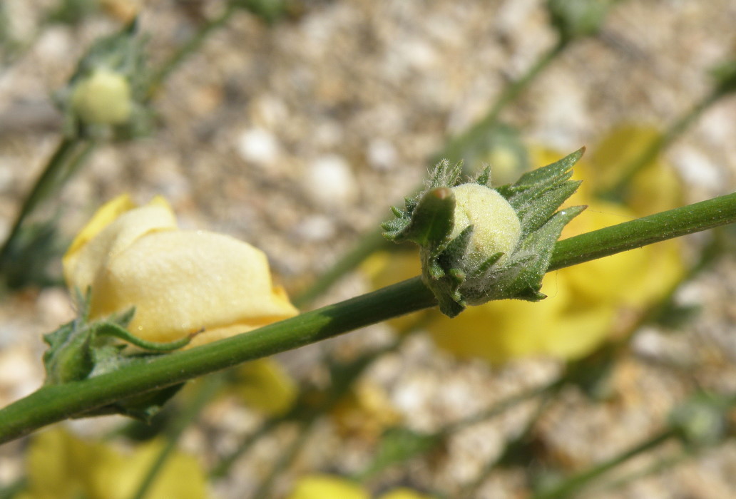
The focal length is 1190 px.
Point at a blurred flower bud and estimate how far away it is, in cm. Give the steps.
Position in the image: (170, 275)
Edge pixels: (71, 244), (294, 313)
Size in the image = sqrt((294 - 71)**2 + (313 - 244)**2) = 233 px
Real size ~ 1.7 cm
Distance = focal length * real size / size in the image = 1190 * 1.7 / 233 = 8.7 cm
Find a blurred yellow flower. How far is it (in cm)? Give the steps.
Position in the image: (578, 285)
Edge pixels: (454, 353), (682, 189)
Size in the image = sqrt((682 - 454)**2 + (353 - 189)**2) = 281 px
Real size ~ 3.0 cm
Distance = focal length * real size / size in the image = 1190 * 3.0 / 281 = 12.7 cm
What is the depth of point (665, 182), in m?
0.140
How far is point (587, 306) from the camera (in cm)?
12.7
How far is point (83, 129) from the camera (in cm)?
11.1
